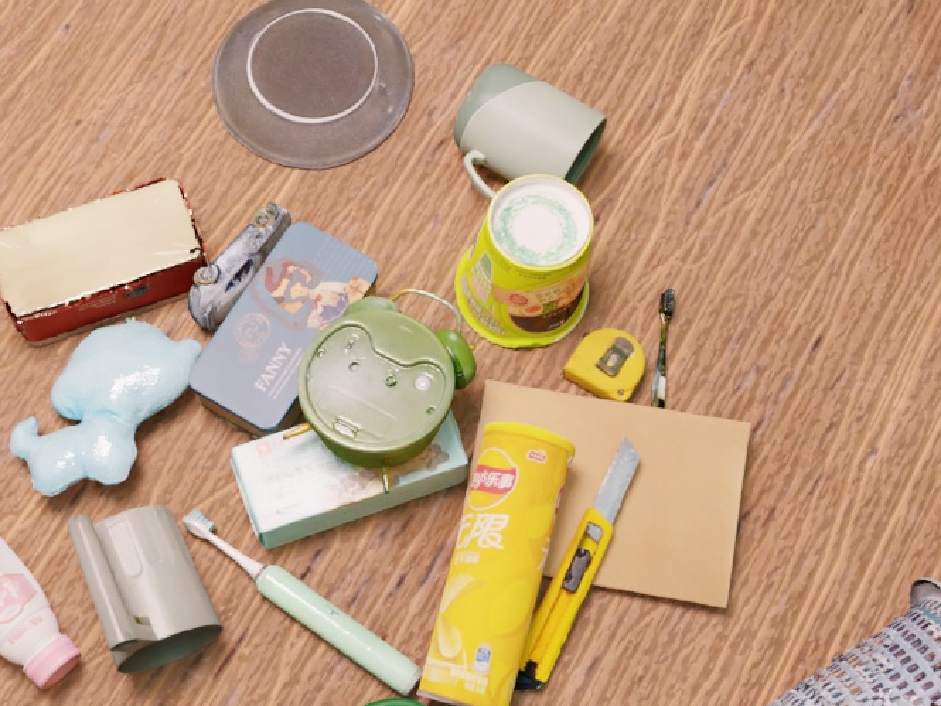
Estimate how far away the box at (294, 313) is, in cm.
104.2
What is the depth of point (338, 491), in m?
0.989
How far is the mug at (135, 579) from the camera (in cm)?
95.6
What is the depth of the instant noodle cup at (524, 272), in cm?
102.5
